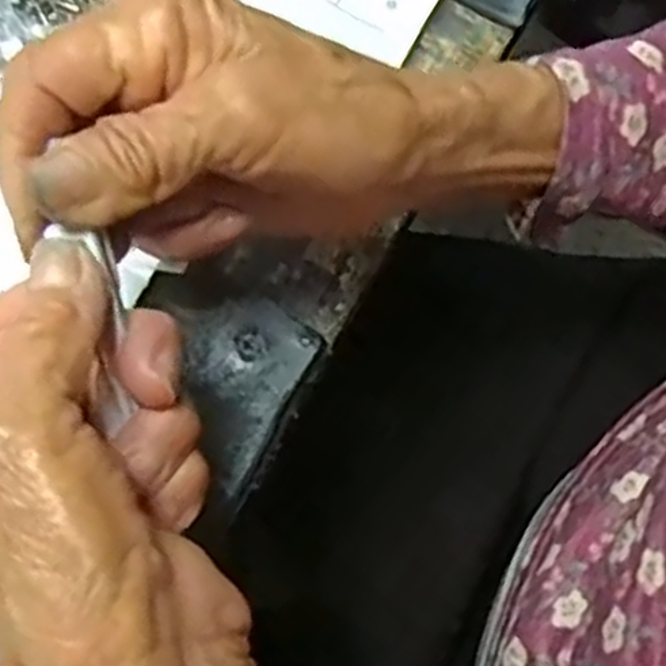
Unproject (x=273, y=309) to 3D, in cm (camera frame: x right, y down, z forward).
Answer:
(-1.9, -0.7, 28.4)

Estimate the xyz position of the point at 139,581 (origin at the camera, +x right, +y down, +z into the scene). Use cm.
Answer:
(-3.6, 4.6, 17.1)

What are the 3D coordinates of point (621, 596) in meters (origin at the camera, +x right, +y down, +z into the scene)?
(0.086, 0.079, 0.282)

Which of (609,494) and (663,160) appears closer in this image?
(663,160)

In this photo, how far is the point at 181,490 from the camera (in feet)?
0.71

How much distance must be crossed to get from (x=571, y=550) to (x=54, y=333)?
7.73 inches

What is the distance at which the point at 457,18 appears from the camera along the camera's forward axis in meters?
0.34

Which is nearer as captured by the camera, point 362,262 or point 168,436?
point 168,436

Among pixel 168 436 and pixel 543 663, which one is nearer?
pixel 168 436

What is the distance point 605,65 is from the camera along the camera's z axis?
263mm

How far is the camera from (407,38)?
1.083 feet

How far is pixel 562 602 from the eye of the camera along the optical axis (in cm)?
30.2

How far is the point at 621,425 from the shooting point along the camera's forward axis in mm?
378

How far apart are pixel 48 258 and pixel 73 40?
51 millimetres

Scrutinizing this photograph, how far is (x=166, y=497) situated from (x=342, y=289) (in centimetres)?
11.0

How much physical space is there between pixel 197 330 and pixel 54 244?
77mm

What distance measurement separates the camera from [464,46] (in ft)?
1.11

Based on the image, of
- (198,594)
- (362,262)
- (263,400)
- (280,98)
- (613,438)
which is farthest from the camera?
(613,438)

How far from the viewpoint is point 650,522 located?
0.942 ft

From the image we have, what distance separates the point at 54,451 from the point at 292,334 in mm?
120

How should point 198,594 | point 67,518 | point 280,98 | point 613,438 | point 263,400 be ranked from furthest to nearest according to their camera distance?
point 613,438 > point 263,400 > point 280,98 > point 198,594 > point 67,518

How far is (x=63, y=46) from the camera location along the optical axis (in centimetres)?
20.9

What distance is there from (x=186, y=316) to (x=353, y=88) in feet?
0.32
